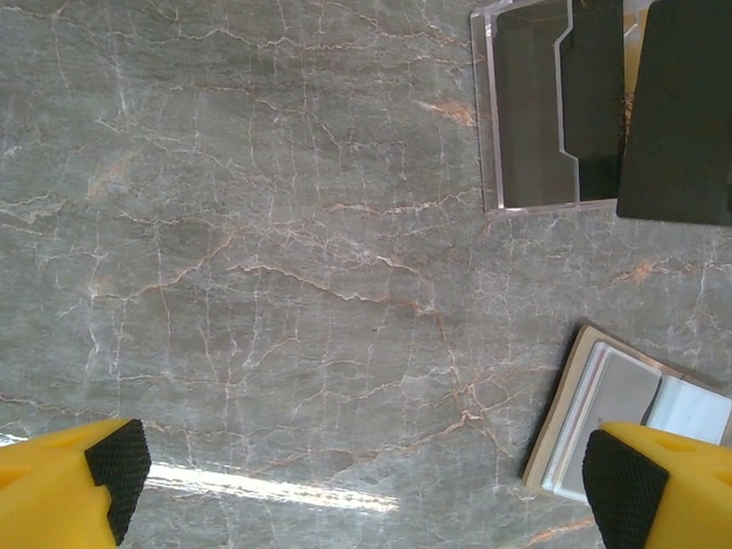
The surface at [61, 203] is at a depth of 172 mm.
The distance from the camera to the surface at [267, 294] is 204 mm.
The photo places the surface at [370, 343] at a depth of 225 mm.
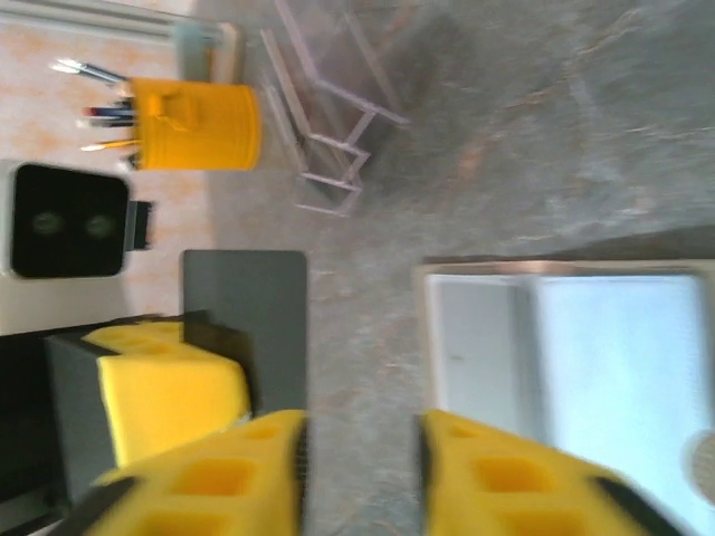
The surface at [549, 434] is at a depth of 184 mm.
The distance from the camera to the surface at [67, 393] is 135 mm.
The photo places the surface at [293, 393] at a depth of 113 mm.
